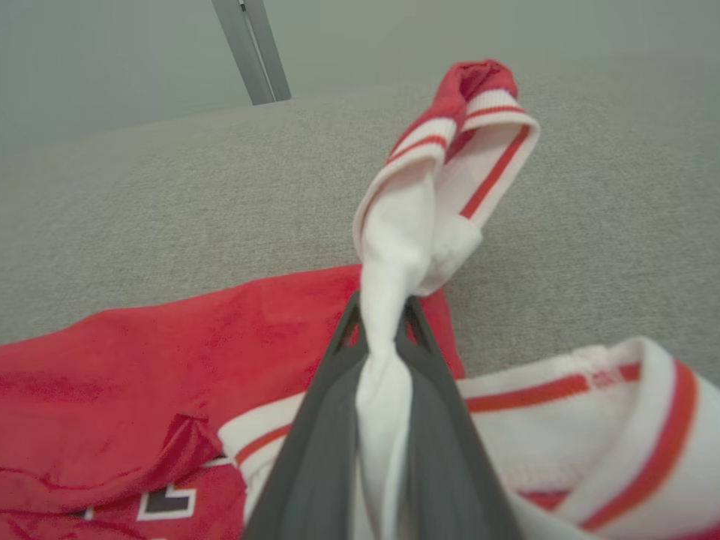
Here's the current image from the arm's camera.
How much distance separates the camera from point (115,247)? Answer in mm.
about 219 mm

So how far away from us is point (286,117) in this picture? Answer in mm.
about 316 mm

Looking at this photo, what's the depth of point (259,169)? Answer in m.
about 0.252 m

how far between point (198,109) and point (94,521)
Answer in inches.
about 27.7 in

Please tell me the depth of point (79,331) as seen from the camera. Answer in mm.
about 161 mm

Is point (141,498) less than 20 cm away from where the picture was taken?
yes

